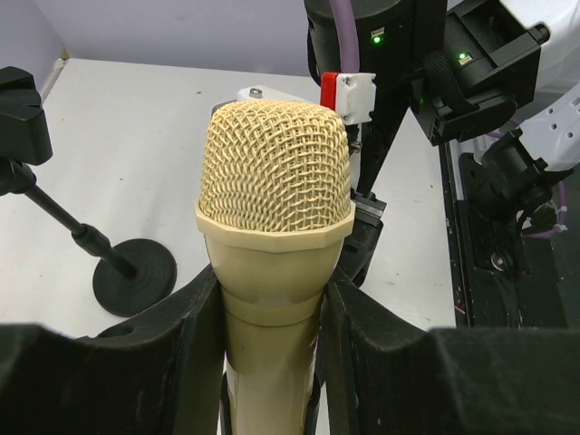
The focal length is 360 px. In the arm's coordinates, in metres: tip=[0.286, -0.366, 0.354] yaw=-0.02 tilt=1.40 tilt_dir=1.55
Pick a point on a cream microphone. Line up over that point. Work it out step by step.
Cream microphone: pixel (276, 181)
Spot straight below the gripper: (277, 266)
Offset right in the picture ≈ 0.002 m
Offset up in the picture ≈ -0.003 m
Picture right, in the arm's axes = (cos(yaw), sin(yaw)) = (cos(-0.02), sin(-0.02)) = (1.000, -0.020)
Picture up, in the arm's axes = (-sin(yaw), cos(yaw)) = (0.020, 1.000)
Move = offset right × picture right + offset up × picture up = 0.002 × (1.000, -0.020) + (-0.003) × (0.020, 1.000) = (0.002, -0.003) m
New position = tip + move = (0.286, -0.366) + (0.002, -0.003) = (0.288, -0.369) m
Distance to move = √(0.002² + (-0.003)²) = 0.004 m
Lined up before moving (within 0.02 m)? 0.004 < 0.02, so yes
